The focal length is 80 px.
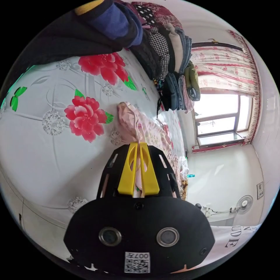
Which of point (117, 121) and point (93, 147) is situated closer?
point (93, 147)

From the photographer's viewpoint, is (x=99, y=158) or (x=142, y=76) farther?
(x=142, y=76)

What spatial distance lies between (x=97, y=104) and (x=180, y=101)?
63.5 cm

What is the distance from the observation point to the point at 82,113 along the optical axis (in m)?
0.11

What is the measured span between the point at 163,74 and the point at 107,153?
0.58 metres

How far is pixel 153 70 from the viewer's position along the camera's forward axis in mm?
387

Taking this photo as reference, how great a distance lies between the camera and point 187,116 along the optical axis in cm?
168.7

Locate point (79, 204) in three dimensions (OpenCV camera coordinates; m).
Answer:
(-0.088, 0.090, 0.076)

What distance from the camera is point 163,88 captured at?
535 mm

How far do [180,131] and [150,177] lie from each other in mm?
1864

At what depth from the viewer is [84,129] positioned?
108 millimetres

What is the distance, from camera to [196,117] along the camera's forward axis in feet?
6.10

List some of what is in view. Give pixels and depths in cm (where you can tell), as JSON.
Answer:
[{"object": "bedsheet", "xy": [43, 140]}, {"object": "fan", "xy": [244, 202]}, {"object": "garment", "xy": [151, 131], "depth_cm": 31.2}, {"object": "window", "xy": [221, 116]}]

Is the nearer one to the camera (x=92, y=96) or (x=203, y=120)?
(x=92, y=96)

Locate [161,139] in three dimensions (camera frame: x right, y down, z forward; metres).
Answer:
(0.105, -0.013, 0.405)

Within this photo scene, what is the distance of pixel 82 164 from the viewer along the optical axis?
0.10 m

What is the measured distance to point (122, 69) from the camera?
0.675 feet

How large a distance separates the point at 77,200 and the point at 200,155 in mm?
2827
